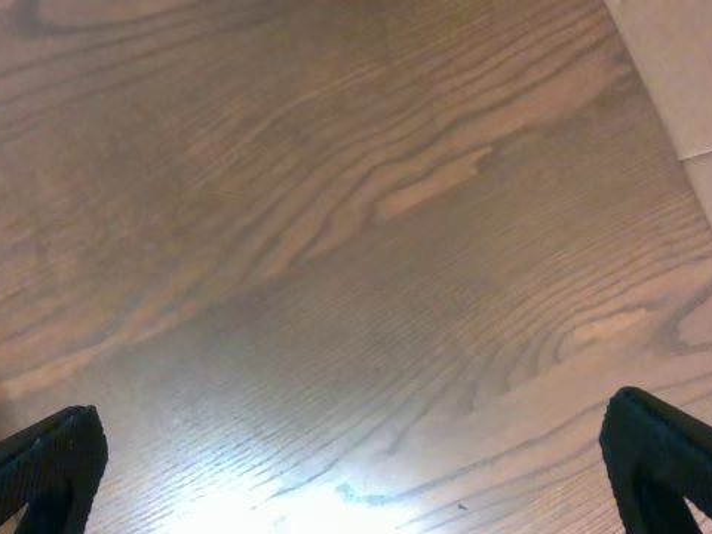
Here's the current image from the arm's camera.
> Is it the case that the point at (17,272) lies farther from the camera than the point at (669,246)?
No.
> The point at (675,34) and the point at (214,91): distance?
About 41.6 cm.
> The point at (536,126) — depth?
About 42.7 cm.
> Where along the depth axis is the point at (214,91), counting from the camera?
About 38.9 cm.
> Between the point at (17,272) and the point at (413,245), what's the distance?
About 32.0 cm.
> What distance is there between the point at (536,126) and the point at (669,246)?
About 16.3 cm.
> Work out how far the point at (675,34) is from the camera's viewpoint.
About 44.6 cm.
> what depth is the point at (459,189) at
About 41.7 cm.
